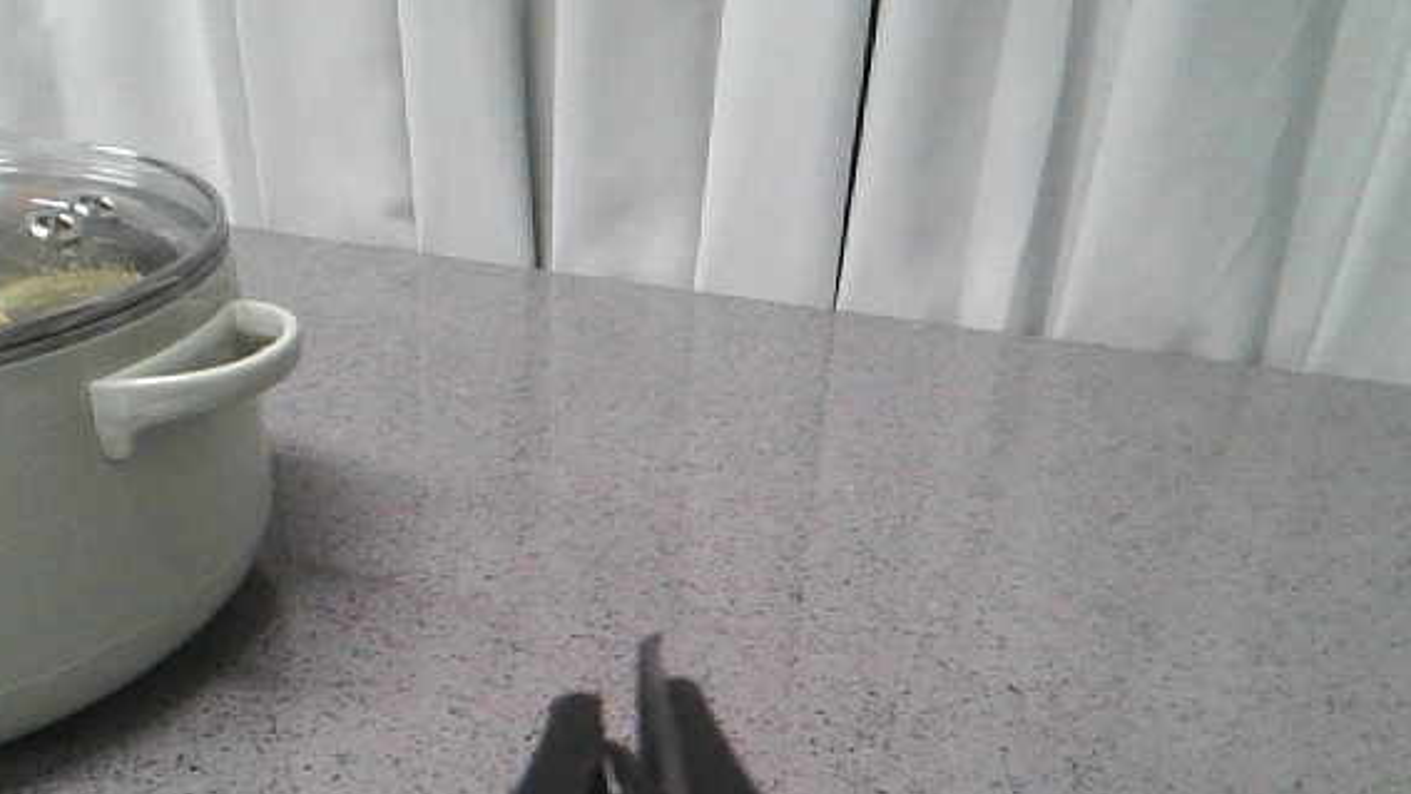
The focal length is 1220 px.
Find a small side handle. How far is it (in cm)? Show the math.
Pixel: (195, 372)
Edges: (97, 434), (298, 319)
Size in the image = √((298 − 97)² + (434 − 319)²) = 232 px
Actual size ≈ 7.0 cm
Depth = focal length × actual size ÷ size in the image = 1220 × 7.0 ÷ 232 = 36.8 cm
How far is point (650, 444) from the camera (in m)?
0.592
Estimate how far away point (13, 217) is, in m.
0.483
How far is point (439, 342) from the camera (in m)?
0.697
